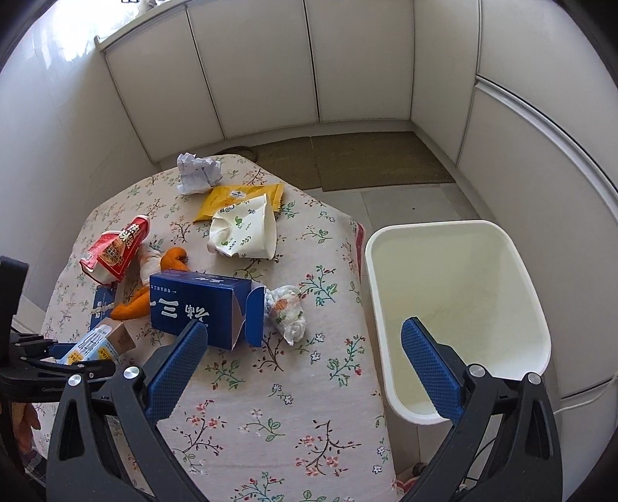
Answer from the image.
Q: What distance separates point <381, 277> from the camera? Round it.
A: That's 33 cm.
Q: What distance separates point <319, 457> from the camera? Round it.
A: That's 14 cm.
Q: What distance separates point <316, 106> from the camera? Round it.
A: That's 81 cm.
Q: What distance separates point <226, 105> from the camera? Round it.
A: That's 76 cm.
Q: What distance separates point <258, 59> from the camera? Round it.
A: That's 62 cm.
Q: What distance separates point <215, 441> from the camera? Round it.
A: That's 16 cm.
